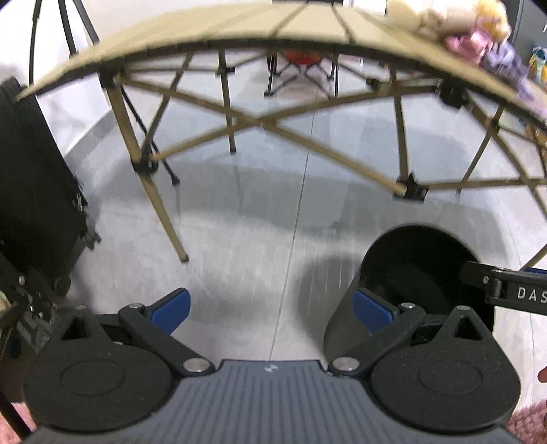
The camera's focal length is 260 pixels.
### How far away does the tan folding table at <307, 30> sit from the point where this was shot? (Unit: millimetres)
153 millimetres

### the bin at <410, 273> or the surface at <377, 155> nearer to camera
the bin at <410, 273>

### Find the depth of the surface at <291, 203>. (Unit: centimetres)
70.5 centimetres

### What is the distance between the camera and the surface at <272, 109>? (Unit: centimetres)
102.0 centimetres

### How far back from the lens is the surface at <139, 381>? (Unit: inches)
1.9 inches

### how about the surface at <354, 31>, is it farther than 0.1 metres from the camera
yes

